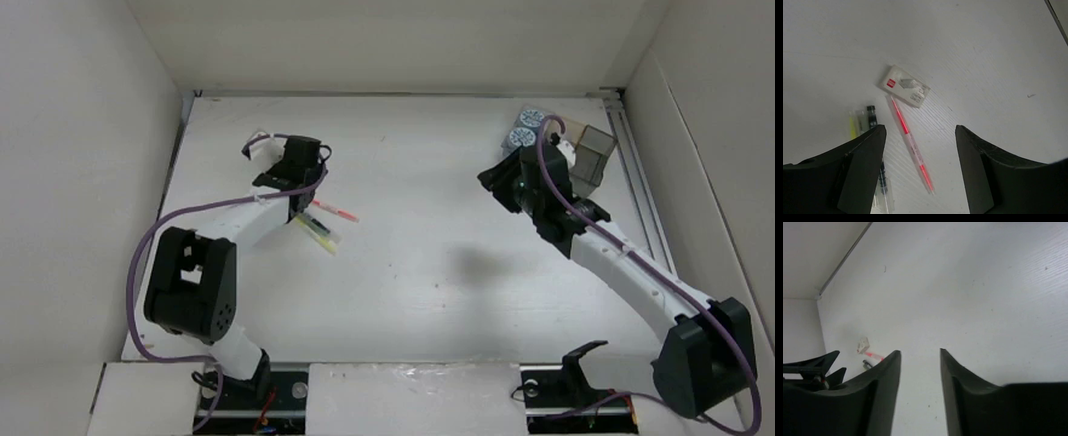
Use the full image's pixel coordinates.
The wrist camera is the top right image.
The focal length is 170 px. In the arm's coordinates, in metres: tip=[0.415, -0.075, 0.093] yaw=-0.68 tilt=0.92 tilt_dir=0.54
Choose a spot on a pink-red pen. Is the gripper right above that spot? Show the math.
Pink-red pen: at (910, 142)
Going straight down, the gripper lands at: (896, 119)
Gap right in the picture ≈ 0.018 m
Gap up in the picture ≈ -0.032 m
Picture right, in the arm's axes = (cos(yaw), sin(yaw)) = (cos(-0.68), sin(-0.68)) = (0.778, -0.629)
Picture up, in the arm's axes = (-sin(yaw), cos(yaw)) = (0.629, 0.778)
Move = gap right × picture right + gap up × picture up = 0.018 × (0.778, -0.629) + (-0.032) × (0.629, 0.778) = (-0.006, -0.036) m
Goal = tip + move = (0.415, -0.075) + (-0.006, -0.036) = (0.409, -0.111) m
Distance to move = √((-0.006)² + (-0.036)²) = 0.036 m
Lined up (within 0.02 m)? 0.036 ≥ 0.02, so no
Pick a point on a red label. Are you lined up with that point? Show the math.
Red label: at (891, 83)
Going straight down, the gripper lands at: (896, 119)
Gap right in the picture ≈ -0.010 m
Gap up in the picture ≈ 0.044 m
Picture right, in the arm's axes = (cos(yaw), sin(yaw)) = (cos(-0.68), sin(-0.68)) = (0.778, -0.629)
Picture up, in the arm's axes = (-sin(yaw), cos(yaw)) = (0.629, 0.778)
Move = gap right × picture right + gap up × picture up = -0.010 × (0.778, -0.629) + 0.044 × (0.629, 0.778) = (0.020, 0.041) m
Goal = tip + move = (0.415, -0.075) + (0.020, 0.041) = (0.435, -0.034) m
Distance to move = √(0.020² + 0.041²) = 0.046 m
Lined up (within 0.02 m)? 0.046 ≥ 0.02, so no
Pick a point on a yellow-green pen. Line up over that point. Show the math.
Yellow-green pen: at (852, 125)
Going straight down, the gripper lands at: (896, 119)
Gap right in the picture ≈ -0.053 m
Gap up in the picture ≈ -0.003 m
Picture right, in the arm's axes = (cos(yaw), sin(yaw)) = (cos(-0.68), sin(-0.68)) = (0.778, -0.629)
Picture up, in the arm's axes = (-sin(yaw), cos(yaw)) = (0.629, 0.778)
Move = gap right × picture right + gap up × picture up = -0.053 × (0.778, -0.629) + (-0.003) × (0.629, 0.778) = (-0.043, 0.031) m
Goal = tip + move = (0.415, -0.075) + (-0.043, 0.031) = (0.372, -0.044) m
Distance to move = √((-0.043)² + 0.031²) = 0.053 m
Lined up before moving (within 0.02 m)? 0.053 ≥ 0.02, so no
